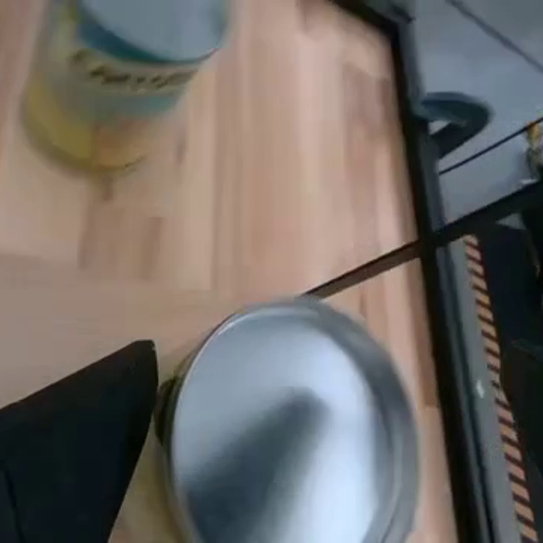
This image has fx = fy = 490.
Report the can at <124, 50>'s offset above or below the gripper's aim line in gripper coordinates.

up by 7.0 cm

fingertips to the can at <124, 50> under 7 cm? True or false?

false

